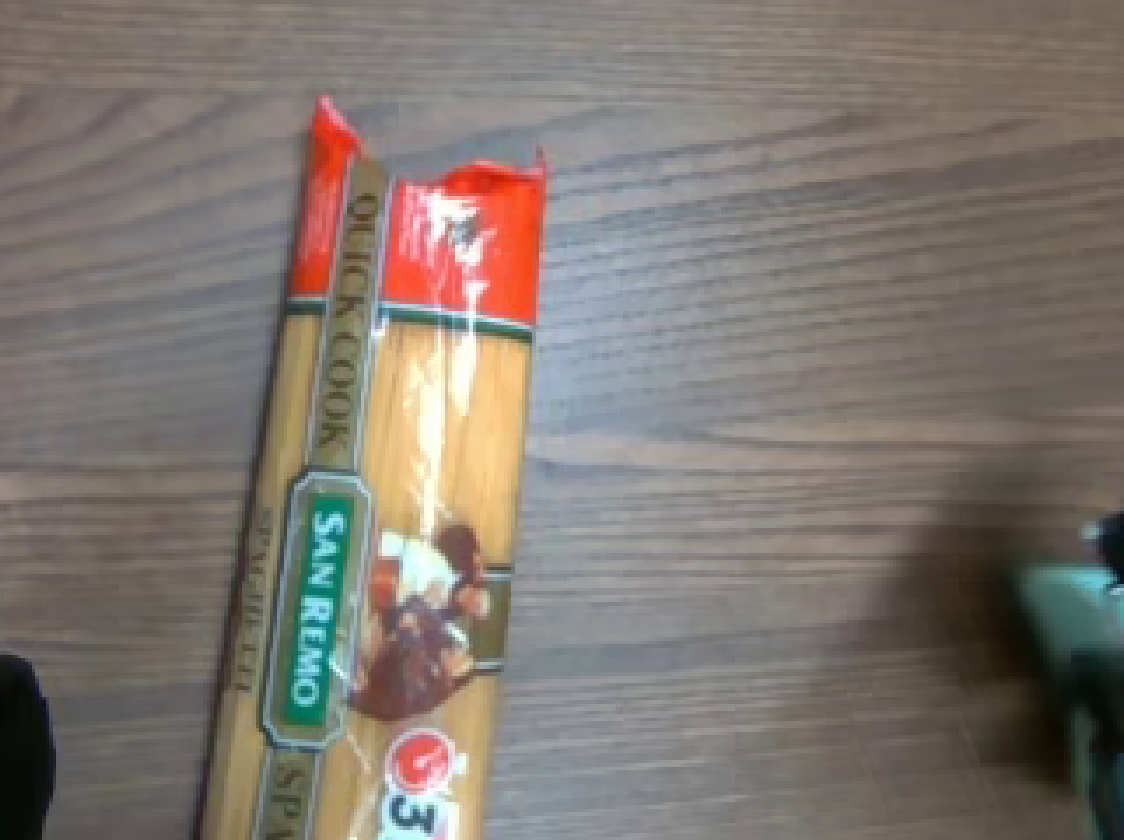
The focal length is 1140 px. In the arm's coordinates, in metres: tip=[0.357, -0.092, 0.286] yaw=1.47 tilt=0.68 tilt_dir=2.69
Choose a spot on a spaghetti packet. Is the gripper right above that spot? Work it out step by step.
Spaghetti packet: pixel (379, 635)
Where the gripper would land: (389, 581)
Offset right in the picture ~ -0.002 m
Offset up in the picture ~ -0.016 m
Picture right, in the arm's axes = (cos(yaw), sin(yaw)) = (cos(1.47), sin(1.47)) = (0.101, 0.995)
Picture up, in the arm's axes = (-sin(yaw), cos(yaw)) = (-0.995, 0.101)
Move = offset right * picture right + offset up * picture up = -0.002 * (0.101, 0.995) + (-0.016) * (-0.995, 0.101) = (0.016, -0.004) m
New position = tip + move = (0.357, -0.092) + (0.016, -0.004) = (0.373, -0.096) m
Distance to move = sqrt(0.016**2 + (-0.004)**2) = 0.016 m
Lined up (within 0.02 m)? 0.016 < 0.02, so yes
